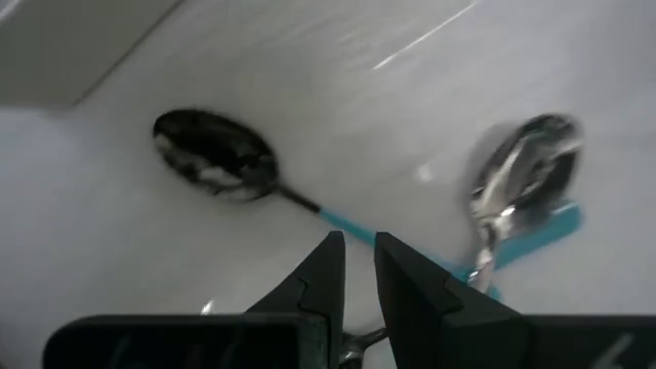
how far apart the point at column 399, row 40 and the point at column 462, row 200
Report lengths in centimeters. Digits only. 8.1
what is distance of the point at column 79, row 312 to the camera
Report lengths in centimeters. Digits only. 16.5
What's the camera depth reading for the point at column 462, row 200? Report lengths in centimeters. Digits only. 16.0
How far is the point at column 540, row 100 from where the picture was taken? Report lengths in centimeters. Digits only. 15.5
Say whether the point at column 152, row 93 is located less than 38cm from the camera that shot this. yes
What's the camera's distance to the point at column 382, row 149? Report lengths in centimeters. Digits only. 15.7
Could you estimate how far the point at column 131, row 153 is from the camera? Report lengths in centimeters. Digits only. 15.7
